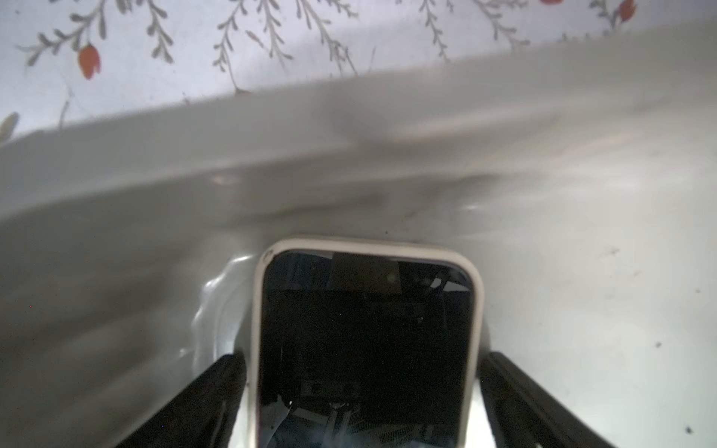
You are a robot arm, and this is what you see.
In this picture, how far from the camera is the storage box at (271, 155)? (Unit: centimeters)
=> Roughly 9.1 cm from the viewpoint.
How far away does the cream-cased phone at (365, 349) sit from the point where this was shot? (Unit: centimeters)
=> The cream-cased phone at (365, 349) sits about 8.9 cm away.
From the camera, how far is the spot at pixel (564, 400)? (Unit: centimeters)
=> Looks like 9.5 cm.
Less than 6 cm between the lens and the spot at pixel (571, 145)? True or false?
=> False.
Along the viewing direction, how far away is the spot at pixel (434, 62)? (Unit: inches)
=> The camera is 3.5 in from the spot at pixel (434, 62).
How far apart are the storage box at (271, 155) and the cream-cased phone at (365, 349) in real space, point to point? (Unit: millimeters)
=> About 73 mm.
